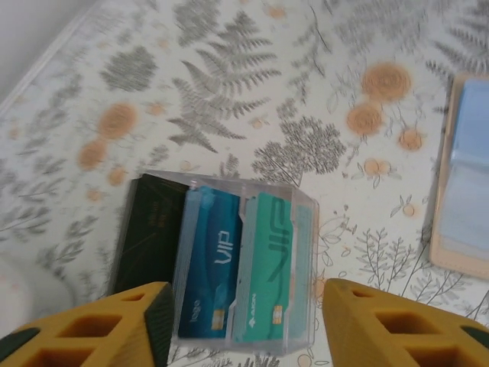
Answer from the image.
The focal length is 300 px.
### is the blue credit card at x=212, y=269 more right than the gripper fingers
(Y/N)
N.

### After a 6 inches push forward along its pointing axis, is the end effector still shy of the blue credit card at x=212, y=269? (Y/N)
N.

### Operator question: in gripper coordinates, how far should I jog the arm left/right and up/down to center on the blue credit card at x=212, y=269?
Left 0.8 inches, down 2.2 inches.

